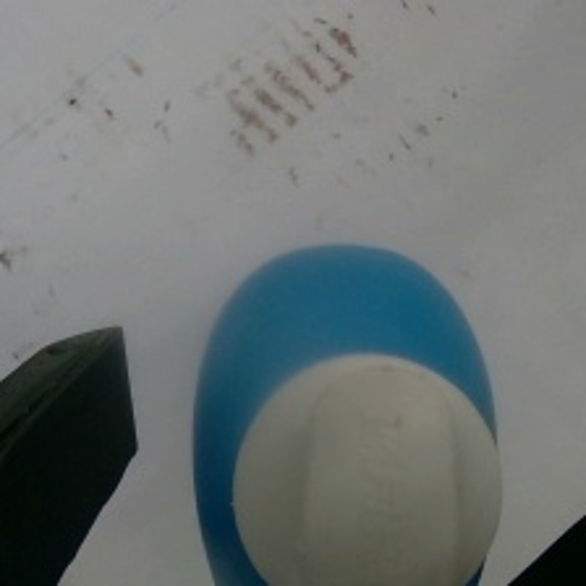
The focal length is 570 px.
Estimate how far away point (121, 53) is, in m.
0.254
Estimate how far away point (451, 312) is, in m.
0.260
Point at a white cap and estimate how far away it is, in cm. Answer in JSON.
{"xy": [367, 466], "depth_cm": 5.8}
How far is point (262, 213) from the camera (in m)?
0.256
